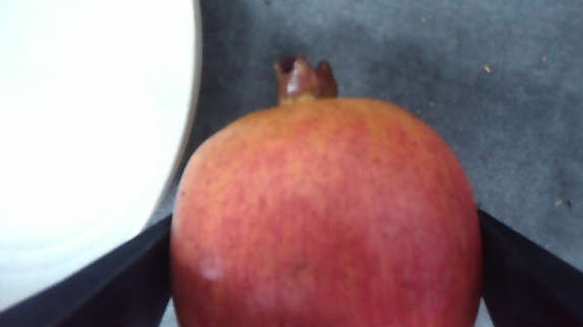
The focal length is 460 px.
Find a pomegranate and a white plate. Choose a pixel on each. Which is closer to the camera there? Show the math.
Pomegranate: at (328, 245), depth ≈ 8.4 cm
White plate: at (97, 48), depth ≈ 16.8 cm
Depths: 8.4 < 16.8
Closer: pomegranate
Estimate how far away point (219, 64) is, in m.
0.16
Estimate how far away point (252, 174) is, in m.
0.09
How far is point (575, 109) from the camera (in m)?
0.14
